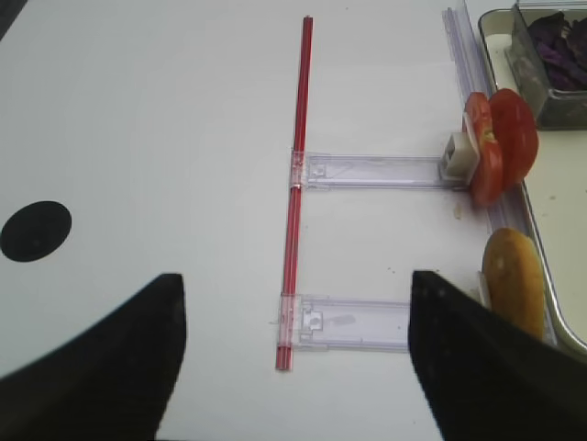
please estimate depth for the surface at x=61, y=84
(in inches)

19.5

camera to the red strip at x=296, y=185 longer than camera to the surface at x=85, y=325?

Yes

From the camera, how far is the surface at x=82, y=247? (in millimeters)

379

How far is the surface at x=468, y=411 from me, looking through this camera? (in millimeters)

85

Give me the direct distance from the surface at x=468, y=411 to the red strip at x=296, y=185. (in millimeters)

322

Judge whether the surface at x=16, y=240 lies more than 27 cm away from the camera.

Yes

